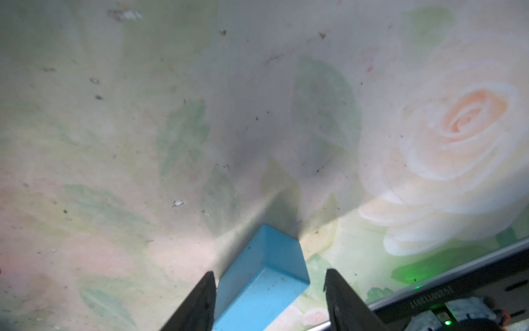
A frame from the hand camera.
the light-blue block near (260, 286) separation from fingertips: 7 millimetres
